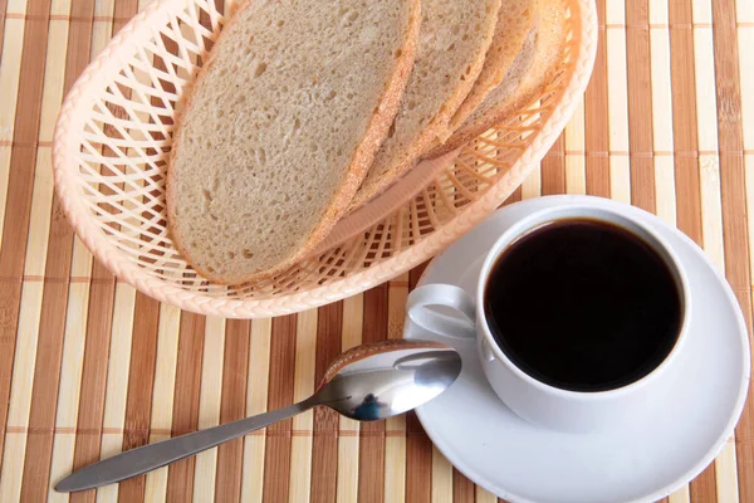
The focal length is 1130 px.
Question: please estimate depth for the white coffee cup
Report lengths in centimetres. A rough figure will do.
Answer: approximately 38 centimeters

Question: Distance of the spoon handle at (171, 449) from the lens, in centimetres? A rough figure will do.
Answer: approximately 45 centimeters

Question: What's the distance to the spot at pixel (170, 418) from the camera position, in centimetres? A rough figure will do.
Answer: approximately 47 centimeters

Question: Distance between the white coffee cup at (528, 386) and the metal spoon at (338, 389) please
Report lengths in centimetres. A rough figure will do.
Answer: approximately 9 centimeters

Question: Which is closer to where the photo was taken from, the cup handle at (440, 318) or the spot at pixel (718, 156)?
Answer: the cup handle at (440, 318)

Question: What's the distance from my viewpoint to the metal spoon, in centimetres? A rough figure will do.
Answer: approximately 44 centimeters

